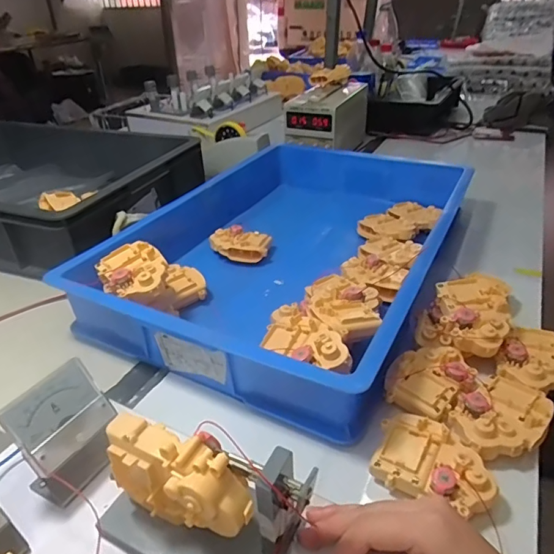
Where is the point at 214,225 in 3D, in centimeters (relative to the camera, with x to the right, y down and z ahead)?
(-10.7, -8.9, 77.6)

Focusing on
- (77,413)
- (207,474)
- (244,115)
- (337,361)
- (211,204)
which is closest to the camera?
(207,474)

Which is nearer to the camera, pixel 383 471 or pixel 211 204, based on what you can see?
pixel 383 471

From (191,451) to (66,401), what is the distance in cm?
12.3

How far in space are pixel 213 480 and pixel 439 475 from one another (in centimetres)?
20.7

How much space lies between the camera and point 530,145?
1141mm

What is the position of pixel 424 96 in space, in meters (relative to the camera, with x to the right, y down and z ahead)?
(0.467, -0.574, 1.425)

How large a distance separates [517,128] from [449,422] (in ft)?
3.332

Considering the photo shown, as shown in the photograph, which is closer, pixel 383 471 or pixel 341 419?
pixel 383 471

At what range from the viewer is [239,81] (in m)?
1.368

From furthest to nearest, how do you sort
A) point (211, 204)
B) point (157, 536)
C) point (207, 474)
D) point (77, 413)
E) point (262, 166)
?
point (262, 166) > point (211, 204) > point (77, 413) > point (157, 536) > point (207, 474)

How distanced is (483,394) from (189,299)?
14.71 inches

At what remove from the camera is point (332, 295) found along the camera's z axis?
1.726 ft

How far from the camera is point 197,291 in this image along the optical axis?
0.615 metres

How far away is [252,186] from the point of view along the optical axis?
894 mm

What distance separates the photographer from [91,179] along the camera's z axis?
0.983 metres

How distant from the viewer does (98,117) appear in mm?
1896

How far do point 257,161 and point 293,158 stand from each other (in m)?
0.082

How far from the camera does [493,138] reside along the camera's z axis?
1204 millimetres

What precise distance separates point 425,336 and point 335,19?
1.032m

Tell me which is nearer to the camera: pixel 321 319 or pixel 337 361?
pixel 337 361

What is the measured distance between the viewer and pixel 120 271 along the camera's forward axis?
1.697 feet

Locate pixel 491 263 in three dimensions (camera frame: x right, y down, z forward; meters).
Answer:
(0.340, -0.022, 0.711)
